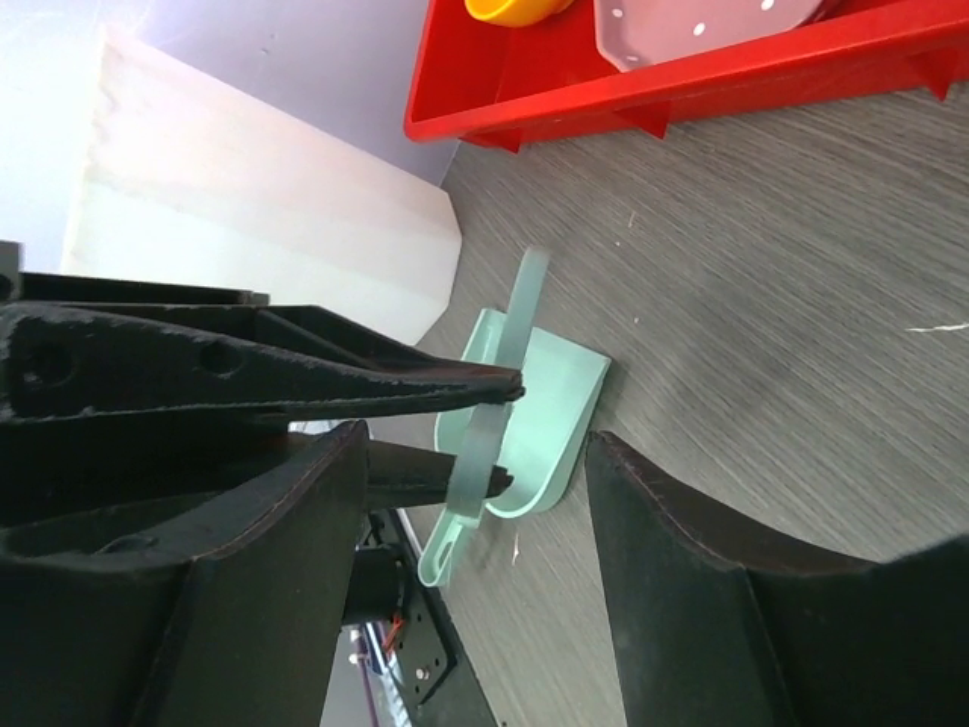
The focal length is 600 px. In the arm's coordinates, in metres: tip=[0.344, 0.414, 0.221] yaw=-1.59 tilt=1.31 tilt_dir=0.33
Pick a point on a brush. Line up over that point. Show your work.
Brush: at (492, 411)
Going straight down, the gripper lands at: (825, 475)
Error right in the picture ≈ -0.009 m
Error up in the picture ≈ 0.009 m
Picture right, in the arm's axes = (cos(yaw), sin(yaw)) = (cos(-1.59), sin(-1.59)) = (-0.019, -1.000)
Picture up, in the arm's axes = (-sin(yaw), cos(yaw)) = (1.000, -0.019)
Move = error right × picture right + error up × picture up = -0.009 × (-0.019, -1.000) + 0.009 × (1.000, -0.019) = (0.009, 0.009) m
Goal = tip + move = (0.344, 0.414) + (0.009, 0.009) = (0.353, 0.423) m
Distance to move = √(0.009² + 0.009²) = 0.013 m
Lined up before moving (within 0.02 m)? 0.013 < 0.02, so yes
